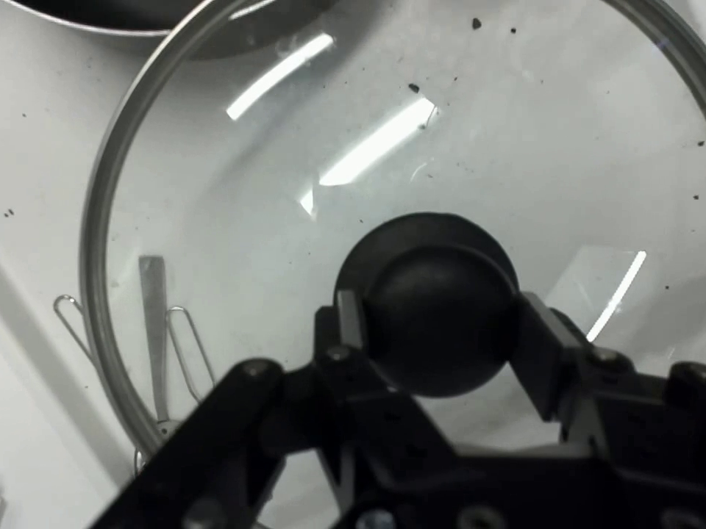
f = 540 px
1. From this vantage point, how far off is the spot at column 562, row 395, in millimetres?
136
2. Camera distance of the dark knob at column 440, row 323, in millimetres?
168
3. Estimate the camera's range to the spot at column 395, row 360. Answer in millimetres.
168
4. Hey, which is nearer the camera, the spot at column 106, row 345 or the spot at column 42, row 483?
spot at column 106, row 345
